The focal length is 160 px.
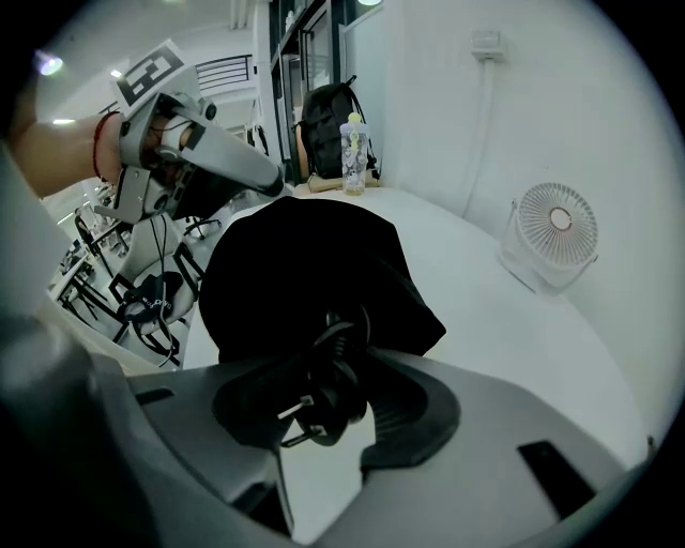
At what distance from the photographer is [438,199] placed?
0.468m

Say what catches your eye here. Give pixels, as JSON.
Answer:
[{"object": "black plug", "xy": [311, 412]}, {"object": "black bag", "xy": [301, 269]}, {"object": "looped black cord", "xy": [345, 335]}]

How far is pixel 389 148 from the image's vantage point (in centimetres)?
53.6

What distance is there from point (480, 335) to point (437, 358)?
6.7 centimetres

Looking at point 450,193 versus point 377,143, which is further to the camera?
point 377,143

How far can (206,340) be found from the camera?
0.151m

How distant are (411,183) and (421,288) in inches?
20.07

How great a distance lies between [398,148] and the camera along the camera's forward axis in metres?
0.504

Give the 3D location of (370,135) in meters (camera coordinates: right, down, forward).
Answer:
(0.143, -0.597, 0.586)

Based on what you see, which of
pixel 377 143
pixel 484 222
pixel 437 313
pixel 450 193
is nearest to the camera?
pixel 437 313

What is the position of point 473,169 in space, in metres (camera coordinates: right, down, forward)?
(0.376, -0.280, 0.328)

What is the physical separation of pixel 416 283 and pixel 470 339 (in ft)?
0.320

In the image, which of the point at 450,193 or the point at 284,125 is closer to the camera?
the point at 450,193

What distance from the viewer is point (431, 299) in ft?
0.615

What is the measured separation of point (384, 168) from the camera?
601 mm

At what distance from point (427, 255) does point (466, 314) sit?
4.71 inches

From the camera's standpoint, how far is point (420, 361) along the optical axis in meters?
0.071

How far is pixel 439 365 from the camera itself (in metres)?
0.064
